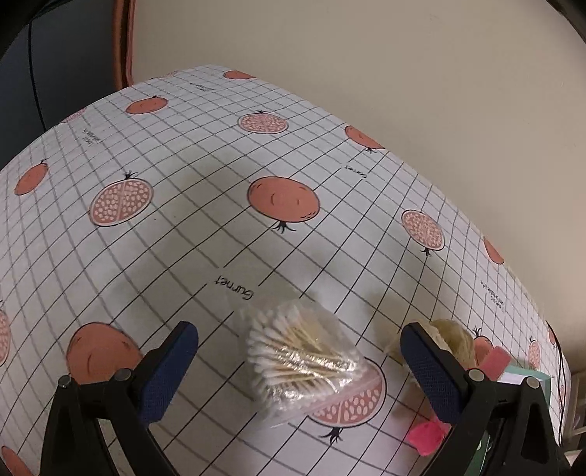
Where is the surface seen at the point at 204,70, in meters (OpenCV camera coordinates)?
(-0.194, -0.372, 0.404)

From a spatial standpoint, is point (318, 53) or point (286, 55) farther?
point (286, 55)

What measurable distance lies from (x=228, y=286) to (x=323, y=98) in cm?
40.7

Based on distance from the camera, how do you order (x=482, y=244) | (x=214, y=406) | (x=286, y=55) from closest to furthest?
(x=214, y=406)
(x=482, y=244)
(x=286, y=55)

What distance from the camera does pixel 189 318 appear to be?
14.9cm

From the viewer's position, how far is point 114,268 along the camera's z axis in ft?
0.497

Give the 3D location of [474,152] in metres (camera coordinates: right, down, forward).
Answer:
(0.304, -0.152, 0.301)

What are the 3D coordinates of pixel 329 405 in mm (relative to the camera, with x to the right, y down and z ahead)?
(24, 110, 129)

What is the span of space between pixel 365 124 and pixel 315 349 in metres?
0.400

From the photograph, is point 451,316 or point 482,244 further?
point 482,244

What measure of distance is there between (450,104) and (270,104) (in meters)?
0.301

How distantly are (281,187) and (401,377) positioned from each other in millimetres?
211

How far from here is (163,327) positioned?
14.0 cm

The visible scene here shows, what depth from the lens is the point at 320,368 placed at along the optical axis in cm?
12.8

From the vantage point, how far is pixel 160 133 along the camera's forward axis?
251mm

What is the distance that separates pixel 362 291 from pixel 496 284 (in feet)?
0.830

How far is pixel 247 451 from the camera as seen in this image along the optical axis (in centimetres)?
10.6

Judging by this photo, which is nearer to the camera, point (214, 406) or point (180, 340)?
point (180, 340)

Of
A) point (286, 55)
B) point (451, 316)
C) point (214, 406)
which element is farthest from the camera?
point (286, 55)

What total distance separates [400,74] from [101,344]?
1.701 feet

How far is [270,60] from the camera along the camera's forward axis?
17.09 inches

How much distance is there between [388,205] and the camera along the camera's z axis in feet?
0.893

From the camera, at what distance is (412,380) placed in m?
0.158
